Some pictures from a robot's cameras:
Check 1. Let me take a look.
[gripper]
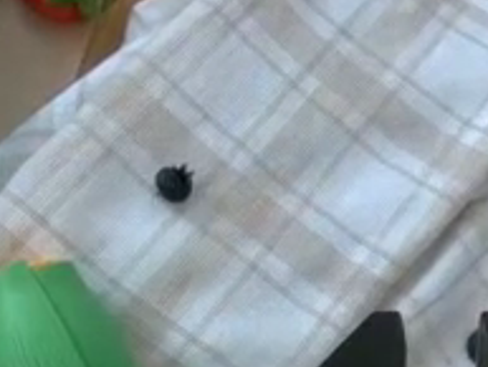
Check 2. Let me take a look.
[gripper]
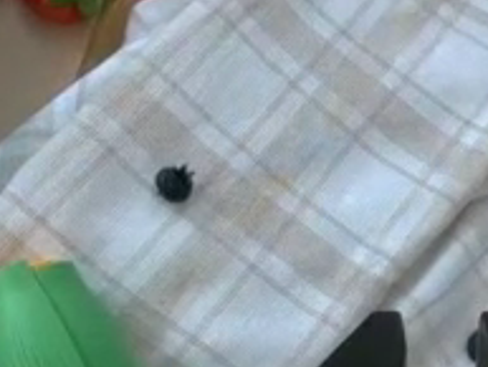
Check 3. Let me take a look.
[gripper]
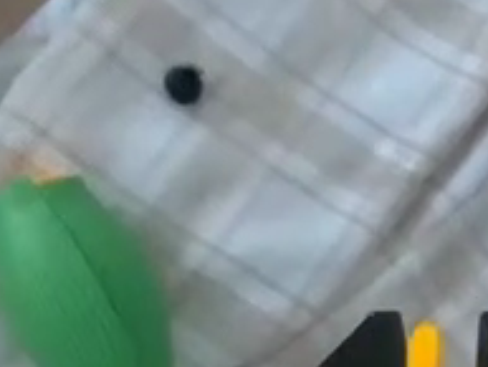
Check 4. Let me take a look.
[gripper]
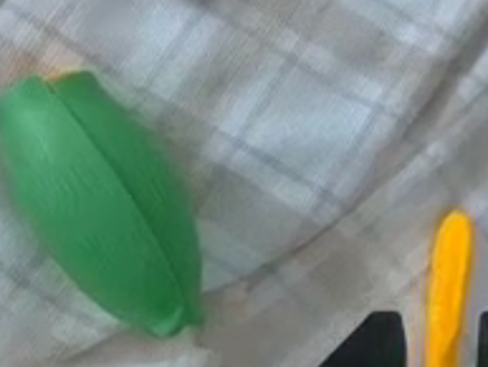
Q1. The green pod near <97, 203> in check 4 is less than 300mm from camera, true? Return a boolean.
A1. True

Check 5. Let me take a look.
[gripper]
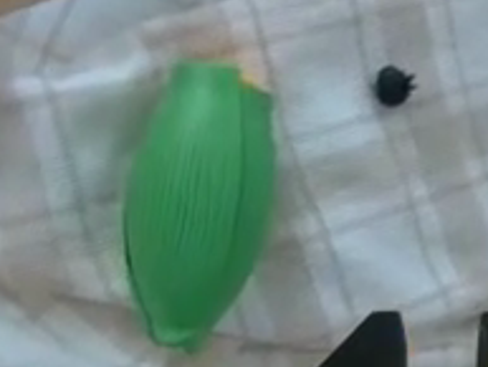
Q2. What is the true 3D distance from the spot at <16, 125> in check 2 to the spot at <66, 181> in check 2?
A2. 51mm

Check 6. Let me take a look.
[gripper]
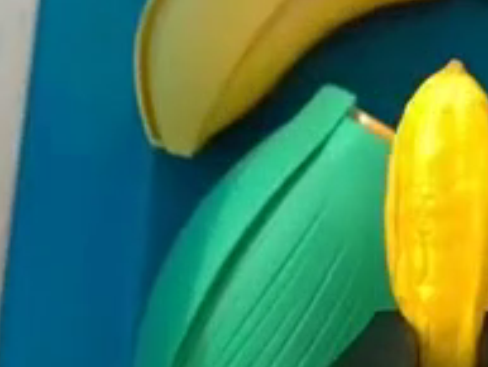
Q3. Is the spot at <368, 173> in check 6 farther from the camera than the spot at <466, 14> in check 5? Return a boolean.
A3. False

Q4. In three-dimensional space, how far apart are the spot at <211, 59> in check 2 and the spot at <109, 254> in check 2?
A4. 95mm

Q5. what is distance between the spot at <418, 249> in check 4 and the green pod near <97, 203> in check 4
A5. 124mm

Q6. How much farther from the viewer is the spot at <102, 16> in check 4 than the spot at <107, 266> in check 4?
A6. 39mm

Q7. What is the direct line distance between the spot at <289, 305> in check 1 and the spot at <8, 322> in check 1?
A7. 109mm

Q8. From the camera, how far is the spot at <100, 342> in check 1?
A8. 284mm

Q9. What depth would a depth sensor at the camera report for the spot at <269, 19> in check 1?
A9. 373mm

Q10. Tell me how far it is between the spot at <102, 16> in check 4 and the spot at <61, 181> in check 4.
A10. 69mm

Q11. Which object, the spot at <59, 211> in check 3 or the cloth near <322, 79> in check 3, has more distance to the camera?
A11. The cloth near <322, 79> in check 3

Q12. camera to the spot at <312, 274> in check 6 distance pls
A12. 161mm

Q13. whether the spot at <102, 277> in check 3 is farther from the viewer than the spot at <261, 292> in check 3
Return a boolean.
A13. False

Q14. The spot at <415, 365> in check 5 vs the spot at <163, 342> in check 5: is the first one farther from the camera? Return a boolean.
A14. True

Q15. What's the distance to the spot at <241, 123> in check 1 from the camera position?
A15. 356mm

